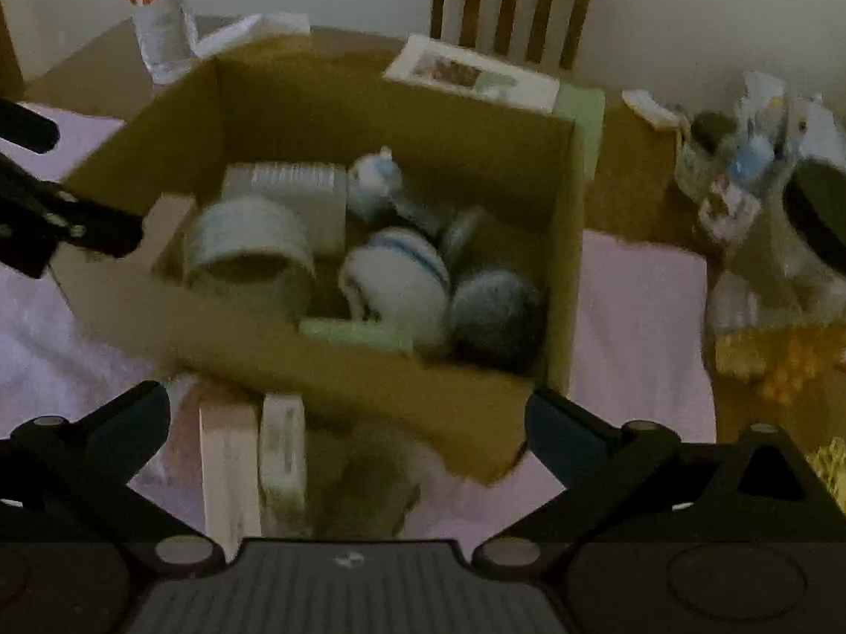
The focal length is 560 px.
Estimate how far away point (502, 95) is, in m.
0.54
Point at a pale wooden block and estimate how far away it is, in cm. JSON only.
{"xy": [228, 466], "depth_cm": 22.0}
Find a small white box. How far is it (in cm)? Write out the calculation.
Position in the image: (283, 451)
Endpoints: (258, 466), (306, 464)
Size in the image = sqrt((306 - 258)**2 + (466 - 464)**2) = 48 px
Real size ~ 2.1 cm
Depth = focal length * real size / size in the image = 560 * 2.1 / 48 = 24.5 cm
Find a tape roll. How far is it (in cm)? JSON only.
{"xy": [250, 250], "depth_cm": 29.5}
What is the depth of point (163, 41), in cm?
56.2
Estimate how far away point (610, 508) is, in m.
0.06
